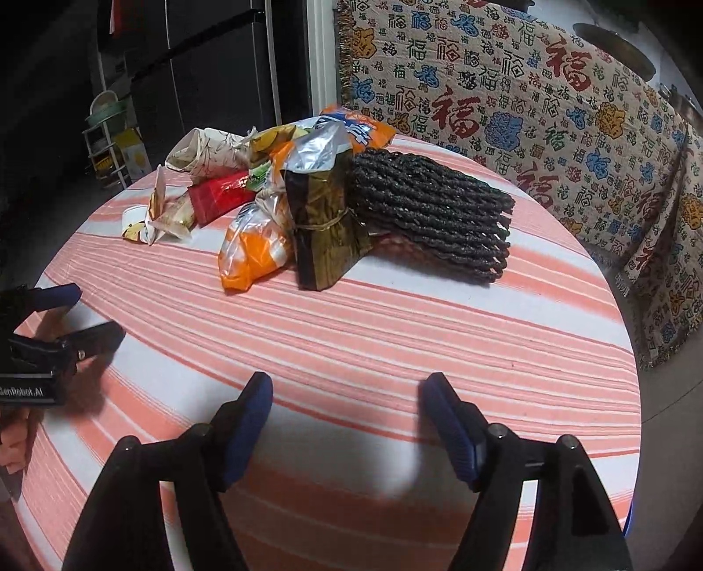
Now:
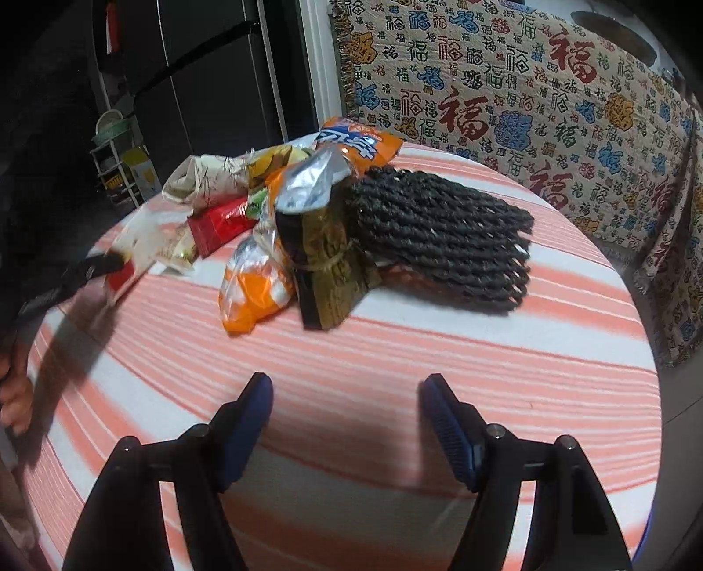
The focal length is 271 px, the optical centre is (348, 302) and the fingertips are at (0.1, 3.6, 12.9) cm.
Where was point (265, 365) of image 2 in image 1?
[262, 320]
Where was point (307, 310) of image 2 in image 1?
[304, 269]
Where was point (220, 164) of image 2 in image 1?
[222, 137]
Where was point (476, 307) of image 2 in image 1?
[459, 276]
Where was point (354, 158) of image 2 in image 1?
[351, 141]
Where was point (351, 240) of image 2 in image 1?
[348, 208]
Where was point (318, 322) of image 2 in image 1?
[314, 281]
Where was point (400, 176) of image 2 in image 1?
[393, 157]
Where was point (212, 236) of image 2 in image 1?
[211, 206]
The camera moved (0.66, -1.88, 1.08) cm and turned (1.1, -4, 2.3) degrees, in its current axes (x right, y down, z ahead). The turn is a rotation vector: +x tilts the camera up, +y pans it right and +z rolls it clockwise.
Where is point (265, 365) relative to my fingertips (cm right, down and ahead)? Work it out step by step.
Match in image 1: (262, 320)
Lens distortion: too large to triangulate
Depth by eye: about 13.4 cm
Right of the camera: about -4.3 cm
Down from the camera: about 3.3 cm
From the fingertips = (right, down, depth) - fingertips = (-4.3, 3.3, 13.4) - (0.1, 3.6, 12.9) = (-4.4, -0.3, 0.5) cm
Between the fingers? maybe
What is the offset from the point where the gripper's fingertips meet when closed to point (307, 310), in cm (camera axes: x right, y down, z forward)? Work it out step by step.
Match in image 1: (304, 269)
Lens distortion: small
Without the rotation = (304, 269) rotated by (-1.1, 4, -2.3) degrees = (322, 276)
Parallax in y = 276 - 310 = -34 px
Pixels from centre = 276 - 302 = -26 px
Depth = (focal length * move down - pixels from centre * move ahead) / parallax = (271 * (-1.88) - (-26) * 1.08) / (-34) = (-509.48 - (-28.08)) / (-34) = -481.4 / (-34) = 14.2 cm
Right of the camera = (x - centre x) * depth / focal length = (307 - 348) * 14.2 / 271 = -2.1 cm
Down from the camera = (y - centre y) * depth / focal length = (310 - 302) * 14.2 / 271 = 0.4 cm
From the fingertips = (right, down, depth) - fingertips = (-2.1, 0.4, 14.2) - (0.1, 3.6, 12.9) = (-2.2, -3.2, 1.3) cm
Between the fingers? no
